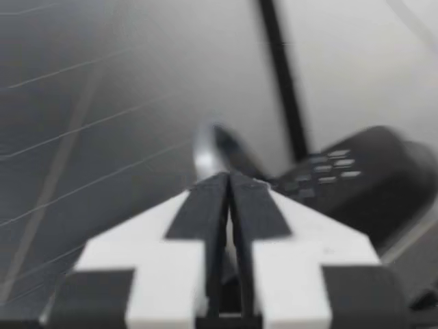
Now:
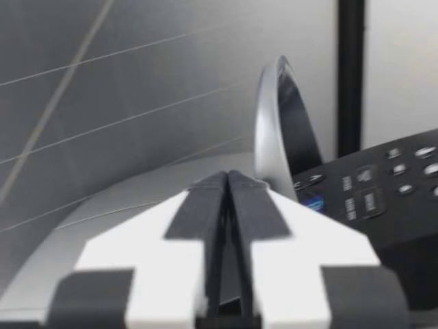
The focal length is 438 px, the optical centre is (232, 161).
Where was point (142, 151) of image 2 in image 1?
[134, 196]
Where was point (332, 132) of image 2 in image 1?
[289, 165]
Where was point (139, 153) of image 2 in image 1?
[131, 198]
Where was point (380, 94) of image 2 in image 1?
[323, 129]
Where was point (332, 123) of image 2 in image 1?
[289, 157]
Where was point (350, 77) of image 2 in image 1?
[297, 118]
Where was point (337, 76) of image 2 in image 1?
[286, 118]
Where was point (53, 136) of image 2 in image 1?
[61, 190]
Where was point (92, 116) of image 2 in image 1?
[92, 171]
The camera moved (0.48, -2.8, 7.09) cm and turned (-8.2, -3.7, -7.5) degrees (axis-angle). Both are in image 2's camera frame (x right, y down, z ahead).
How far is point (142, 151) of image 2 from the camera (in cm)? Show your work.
Same point in image 1: (134, 196)
Lens distortion: small
Without the rotation = (134, 196) rotated by (8.2, 3.7, 7.5) degrees = (164, 122)
Shift in y = 122 - 151 = -29 px
Pixels from centre = 122 - 161 = -39 px
Depth = (focal length * move down - pixels from centre * move ahead) / shift = (438 * (-2.8) - (-39) * 7.09) / (-29) = (-1226.4 - (-276.51)) / (-29) = -949.89 / (-29) = 32.8 cm
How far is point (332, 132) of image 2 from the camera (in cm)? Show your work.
Same point in image 1: (289, 165)
Lens distortion: small
Without the rotation = (289, 165) rotated by (8.2, 3.7, 7.5) degrees = (322, 111)
Shift in y = 111 - 132 = -21 px
Pixels from centre = 111 - 161 = -50 px
Depth = (focal length * move down - pixels from centre * move ahead) / shift = (438 * (-2.8) - (-50) * 7.09) / (-21) = (-1226.4 - (-354.5)) / (-21) = -871.9 / (-21) = 41.5 cm
